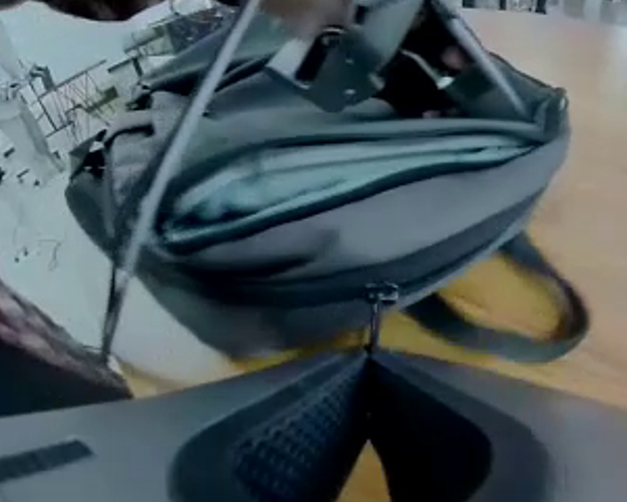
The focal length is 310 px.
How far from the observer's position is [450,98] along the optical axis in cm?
17.4

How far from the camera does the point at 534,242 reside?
166 millimetres

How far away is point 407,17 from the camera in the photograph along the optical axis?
0.123 m

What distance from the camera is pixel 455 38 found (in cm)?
13.8

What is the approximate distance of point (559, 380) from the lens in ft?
0.389

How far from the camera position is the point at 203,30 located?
123.0 centimetres

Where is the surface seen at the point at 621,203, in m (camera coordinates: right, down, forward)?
(0.216, -0.026, 0.156)

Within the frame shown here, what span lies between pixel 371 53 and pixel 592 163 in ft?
0.677

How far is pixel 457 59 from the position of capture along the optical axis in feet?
0.493

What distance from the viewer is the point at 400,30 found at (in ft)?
0.423

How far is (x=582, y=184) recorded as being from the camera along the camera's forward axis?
0.585 ft

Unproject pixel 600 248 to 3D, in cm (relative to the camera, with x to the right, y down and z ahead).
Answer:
(17.3, 0.5, 14.5)

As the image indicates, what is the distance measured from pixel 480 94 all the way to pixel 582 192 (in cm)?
10.9

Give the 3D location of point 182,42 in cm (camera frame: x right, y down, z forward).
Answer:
(-62.7, -90.1, 120.4)
